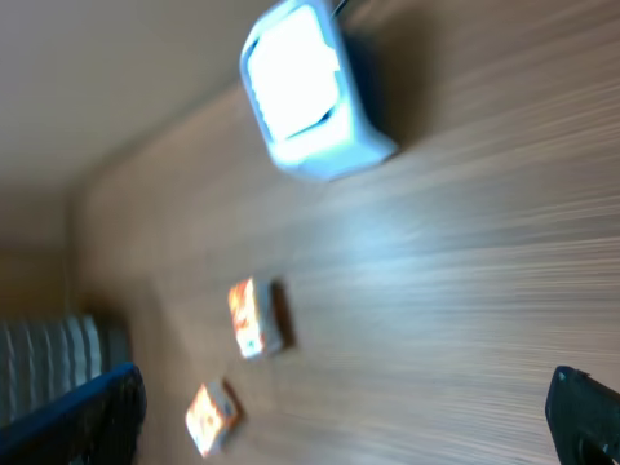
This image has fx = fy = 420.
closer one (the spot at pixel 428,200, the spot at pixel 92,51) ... The spot at pixel 428,200
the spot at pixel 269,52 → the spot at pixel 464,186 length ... 185 millimeters
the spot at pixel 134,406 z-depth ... 95 millimeters
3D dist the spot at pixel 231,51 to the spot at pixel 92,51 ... 147 millimeters
